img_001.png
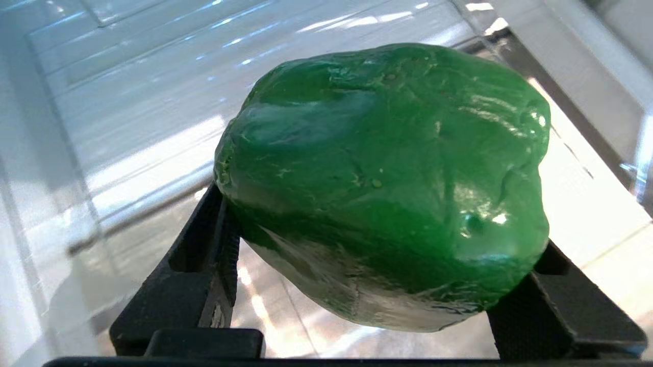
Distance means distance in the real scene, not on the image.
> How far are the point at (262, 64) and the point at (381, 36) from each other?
roughly 11 centimetres
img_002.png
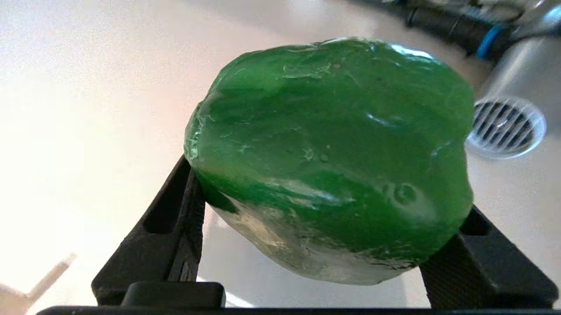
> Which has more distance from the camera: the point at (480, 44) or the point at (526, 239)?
The point at (480, 44).
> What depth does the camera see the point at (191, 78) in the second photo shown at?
Approximately 24 centimetres.
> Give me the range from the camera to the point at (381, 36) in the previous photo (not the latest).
That's 29 centimetres.
